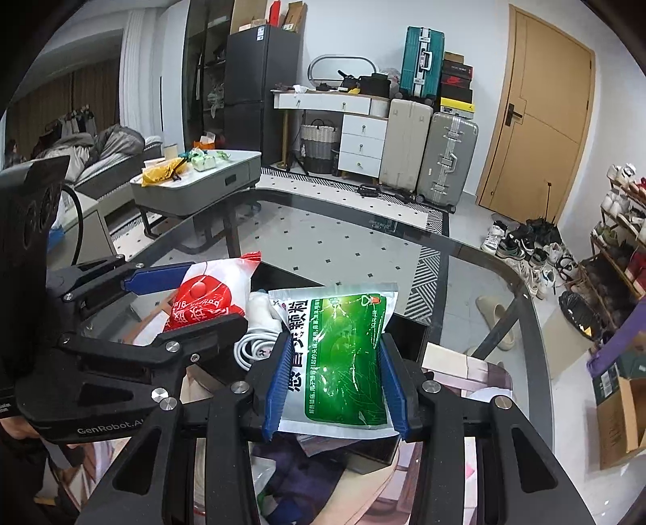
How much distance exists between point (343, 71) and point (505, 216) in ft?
6.55

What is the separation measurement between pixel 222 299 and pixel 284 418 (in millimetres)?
75

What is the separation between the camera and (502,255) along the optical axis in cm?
127.4

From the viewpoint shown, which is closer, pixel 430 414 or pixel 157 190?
pixel 430 414

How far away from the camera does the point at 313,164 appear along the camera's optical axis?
200.0cm

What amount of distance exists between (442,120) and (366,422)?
1.84m

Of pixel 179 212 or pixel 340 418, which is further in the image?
pixel 179 212

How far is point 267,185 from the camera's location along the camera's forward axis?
1.75 m

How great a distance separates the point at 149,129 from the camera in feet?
7.08

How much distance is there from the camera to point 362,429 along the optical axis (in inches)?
3.79

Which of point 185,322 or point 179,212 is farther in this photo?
point 179,212

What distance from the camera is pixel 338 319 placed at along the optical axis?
121 millimetres

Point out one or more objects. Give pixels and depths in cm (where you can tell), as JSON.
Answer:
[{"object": "green-and-white pouch", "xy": [343, 359], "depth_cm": 10.9}, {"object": "coiled white cable", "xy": [254, 343]}]

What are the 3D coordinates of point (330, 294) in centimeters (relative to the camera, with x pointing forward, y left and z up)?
(13.0, 0.3, -0.7)

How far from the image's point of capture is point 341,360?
0.11 m

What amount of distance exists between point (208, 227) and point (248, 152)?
97.3cm

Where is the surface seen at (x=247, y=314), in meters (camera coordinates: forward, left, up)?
(0.219, 0.081, -0.032)

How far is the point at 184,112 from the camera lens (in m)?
1.98
